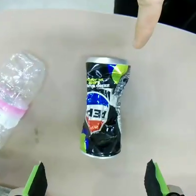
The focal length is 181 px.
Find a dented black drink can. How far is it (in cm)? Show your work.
Pixel: (103, 110)
Edges: (102, 157), (108, 57)
Span in the image = sqrt((108 - 102)^2 + (157 - 57)^2) = 100 px
Real span: about 10.9 cm
Distance = focal length * real span / span in the image = 181 * 10.9 / 100 = 19.7 cm
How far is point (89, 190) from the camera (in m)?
0.269
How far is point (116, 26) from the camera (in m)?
0.210
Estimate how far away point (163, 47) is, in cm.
21.4
